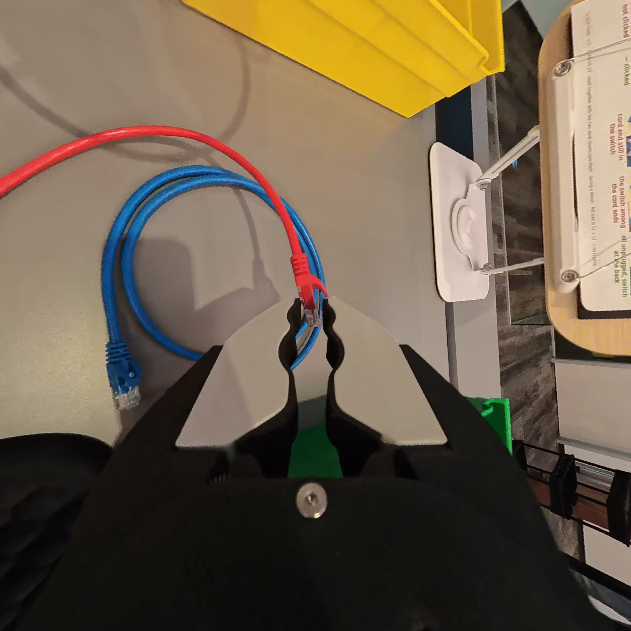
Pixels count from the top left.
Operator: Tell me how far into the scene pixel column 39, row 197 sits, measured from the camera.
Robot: roughly 5.7 inches
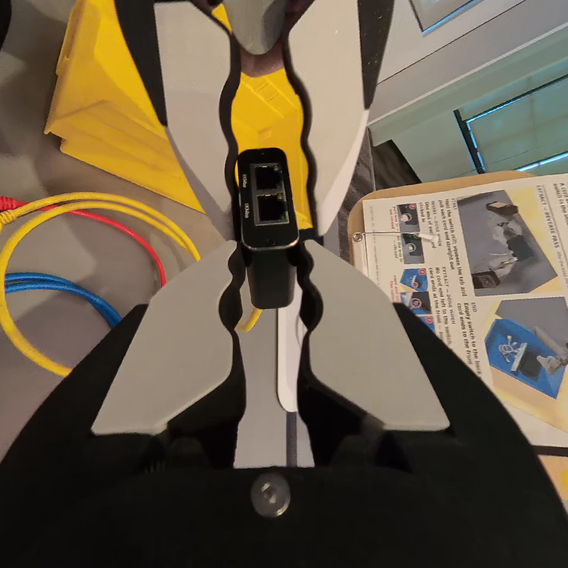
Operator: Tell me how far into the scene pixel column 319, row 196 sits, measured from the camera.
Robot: roughly 5.4 inches
